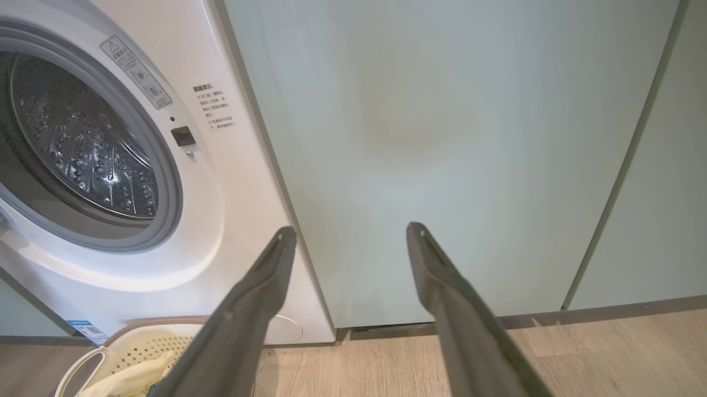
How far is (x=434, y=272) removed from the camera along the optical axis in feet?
0.261

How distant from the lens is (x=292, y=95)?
27.8 centimetres

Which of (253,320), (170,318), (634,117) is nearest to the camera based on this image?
(253,320)

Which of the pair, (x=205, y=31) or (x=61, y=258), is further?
(x=61, y=258)

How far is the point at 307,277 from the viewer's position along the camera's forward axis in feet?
1.427

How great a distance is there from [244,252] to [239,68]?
259 millimetres

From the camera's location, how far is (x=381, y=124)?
293 millimetres

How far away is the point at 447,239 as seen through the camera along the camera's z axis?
38.4 cm

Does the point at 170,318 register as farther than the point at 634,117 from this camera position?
Yes

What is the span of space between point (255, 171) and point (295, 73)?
0.412 feet

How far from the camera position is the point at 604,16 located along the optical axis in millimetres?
234

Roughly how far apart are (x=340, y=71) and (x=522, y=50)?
17.6 cm

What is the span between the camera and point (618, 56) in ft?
0.826

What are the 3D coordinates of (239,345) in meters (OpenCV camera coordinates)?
(-0.027, 0.035, 0.064)

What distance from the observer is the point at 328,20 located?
0.787 ft

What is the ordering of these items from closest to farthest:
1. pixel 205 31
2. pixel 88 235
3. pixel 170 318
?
1. pixel 205 31
2. pixel 88 235
3. pixel 170 318

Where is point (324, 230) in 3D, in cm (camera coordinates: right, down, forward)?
(-3.7, 4.5, 37.8)

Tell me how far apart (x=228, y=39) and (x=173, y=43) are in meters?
0.054

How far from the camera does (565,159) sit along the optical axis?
1.029ft

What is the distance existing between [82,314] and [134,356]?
15.3 cm

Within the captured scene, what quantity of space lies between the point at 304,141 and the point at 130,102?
0.672 ft

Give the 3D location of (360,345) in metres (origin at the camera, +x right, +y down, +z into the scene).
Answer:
(0.021, 0.309, 0.563)

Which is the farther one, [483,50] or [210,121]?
[210,121]
